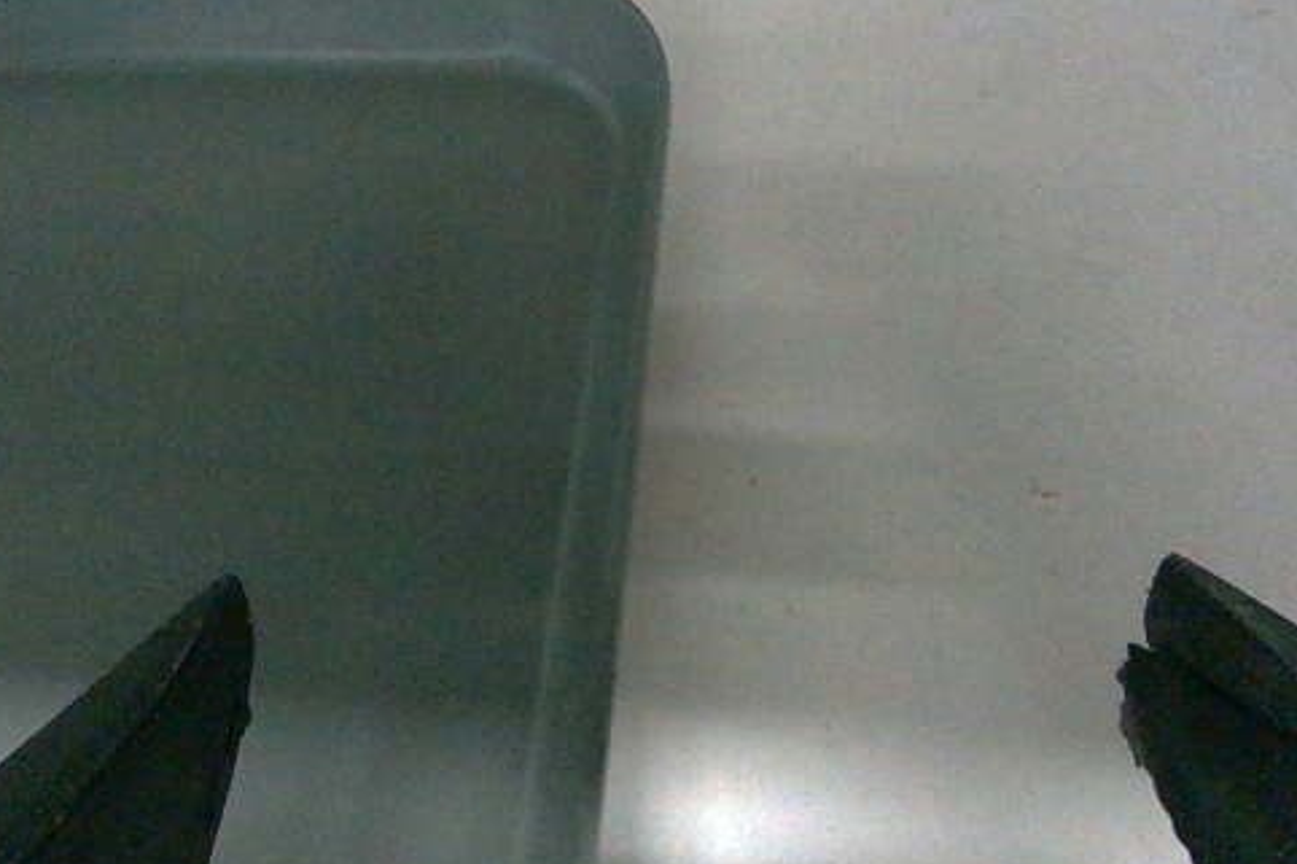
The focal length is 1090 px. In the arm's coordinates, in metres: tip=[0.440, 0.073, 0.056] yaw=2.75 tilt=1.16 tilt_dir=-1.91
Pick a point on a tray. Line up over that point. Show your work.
Tray: at (265, 386)
Going straight down, the gripper lands at: (696, 705)
Gap right in the image ≈ -0.061 m
Gap up in the image ≈ 0.048 m
Image right, in the arm's axes = (cos(yaw), sin(yaw)) = (cos(2.75), sin(2.75)) = (-0.924, 0.382)
Image up, in the arm's axes = (-sin(yaw), cos(yaw)) = (-0.382, -0.924)
Move = gap right * image right + gap up * image up = -0.061 * (-0.924, 0.382) + 0.048 * (-0.382, -0.924) = (0.038, -0.068) m
New position = tip + move = (0.440, 0.073) + (0.038, -0.068) = (0.478, 0.005) m
Length of the move = sqrt(0.038^2 + (-0.068)^2) = 0.078 m
Lined up before moving (within 0.02 m)? 0.078 >= 0.02, so no
